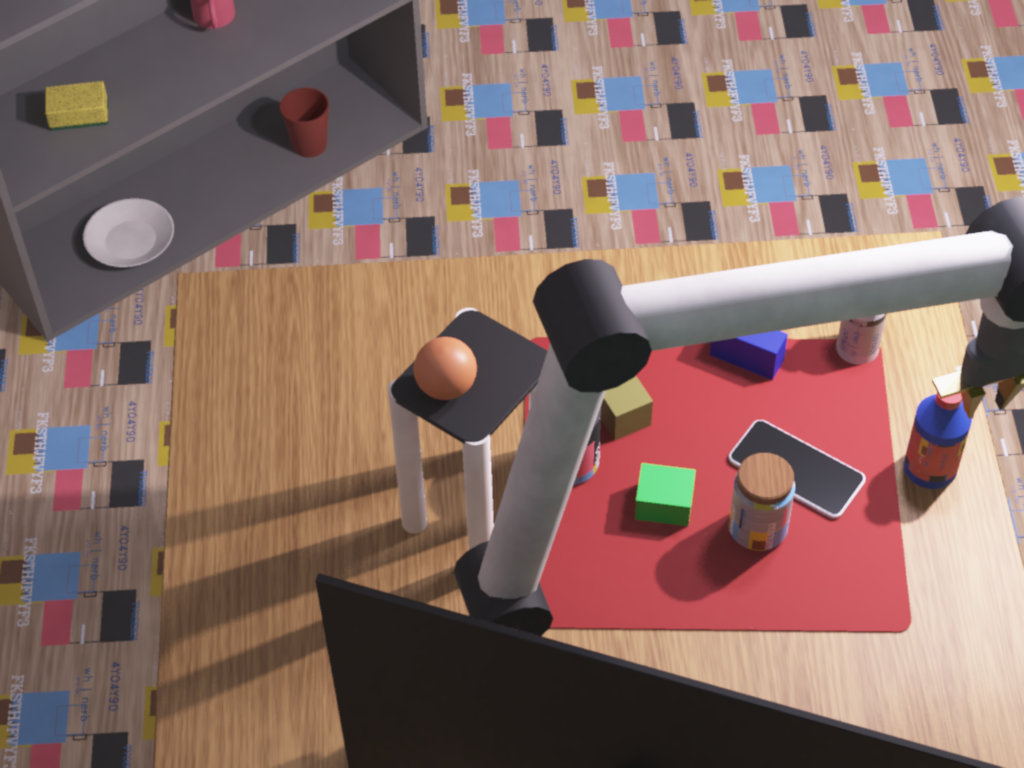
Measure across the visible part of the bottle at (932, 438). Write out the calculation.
True span ≈ 6.1 cm
Opposite edges: (911, 433), (964, 446)
Apparent span = √((964 - 911)² + (446 - 433)²) = 55 px
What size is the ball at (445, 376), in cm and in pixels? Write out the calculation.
True span ≈ 6.5 cm
Opposite edges: (445, 337), (445, 399)
Apparent span = 399 - 337 = 62 px
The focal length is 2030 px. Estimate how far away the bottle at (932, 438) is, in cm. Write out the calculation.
Depth = focal length · true span / apparent span = 2030 · 6.1 / 55 = 225.1 cm
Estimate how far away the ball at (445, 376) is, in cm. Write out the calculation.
Depth = focal length · true span / apparent span = 2030 · 6.5 / 62 = 212.8 cm
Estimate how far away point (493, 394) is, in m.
2.18
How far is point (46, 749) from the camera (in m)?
2.98
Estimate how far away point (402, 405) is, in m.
2.18
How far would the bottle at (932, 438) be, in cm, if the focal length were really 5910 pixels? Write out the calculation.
Depth = focal length · true span / apparent span = 5910 · 6.1 / 55 = 655.5 cm
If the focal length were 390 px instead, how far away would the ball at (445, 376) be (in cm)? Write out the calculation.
Depth = focal length · true span / apparent span = 390 · 6.5 / 62 = 40.9 cm
